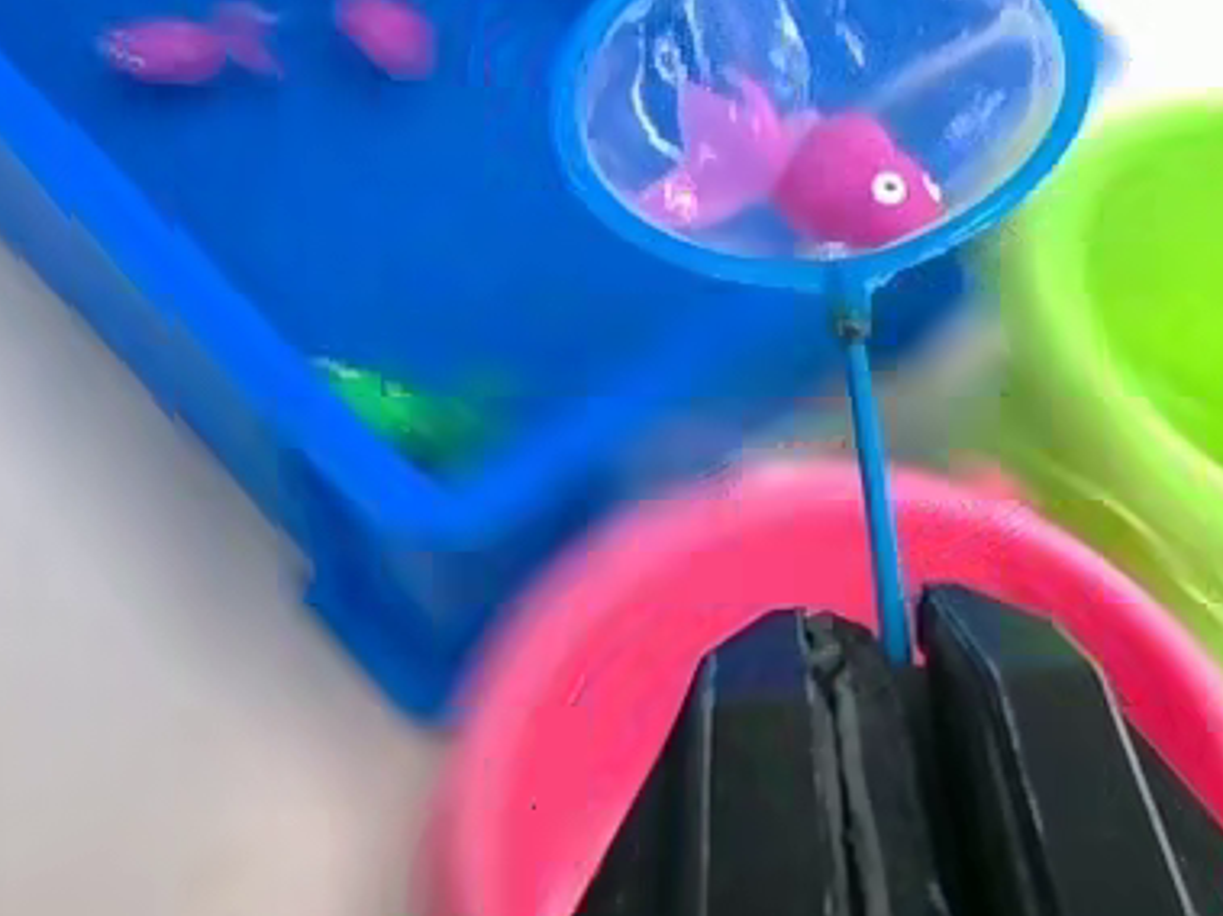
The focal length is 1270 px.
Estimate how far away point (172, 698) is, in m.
0.242
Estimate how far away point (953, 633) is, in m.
0.078
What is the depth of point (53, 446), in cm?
26.3
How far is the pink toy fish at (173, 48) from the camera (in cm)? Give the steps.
Actual size ≈ 3.7 cm
Edge pixels: (105, 57), (262, 38)
Size in pixels = √((262 − 105)² + (57 − 38)²) = 158 px
Distance from the camera = focal length × actual size ÷ size in pixels = 1270 × 3.7 ÷ 158 = 29.7 cm
